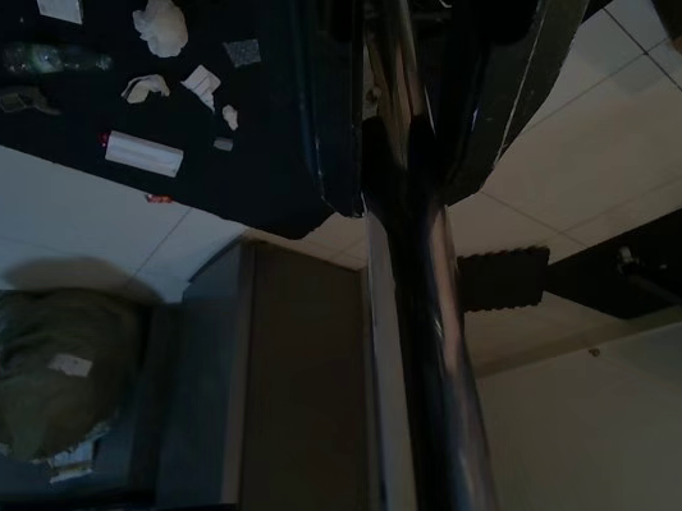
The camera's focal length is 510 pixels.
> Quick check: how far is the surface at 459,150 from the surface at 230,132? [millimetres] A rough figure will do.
Between the surface at 459,150 and the surface at 230,132, the distance is 1216 mm.
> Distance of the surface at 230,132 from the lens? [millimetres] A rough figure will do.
Judging by eye, the surface at 230,132 is 1234 mm from the camera.
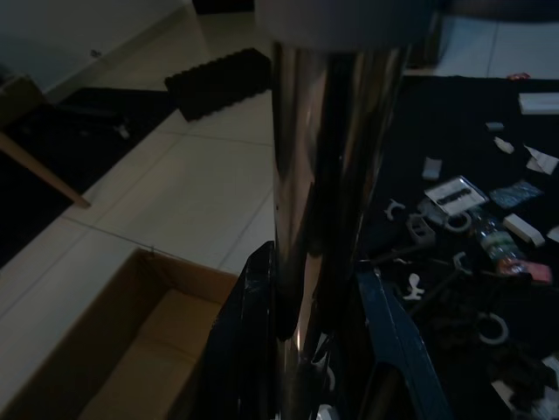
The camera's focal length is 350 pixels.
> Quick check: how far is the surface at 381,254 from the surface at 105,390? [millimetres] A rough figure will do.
Between the surface at 381,254 and the surface at 105,390, the distance is 706 mm.
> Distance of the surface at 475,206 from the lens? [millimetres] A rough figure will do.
Judging by eye, the surface at 475,206 is 892 mm from the camera.
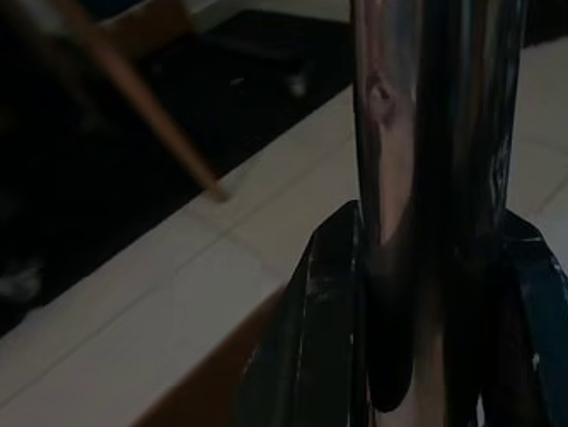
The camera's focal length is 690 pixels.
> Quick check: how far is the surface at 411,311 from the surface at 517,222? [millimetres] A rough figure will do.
Between the surface at 411,311 and the surface at 517,222, the distance is 22 mm.
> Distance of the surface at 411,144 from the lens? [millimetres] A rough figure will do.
Judging by eye, the surface at 411,144 is 68 mm from the camera.
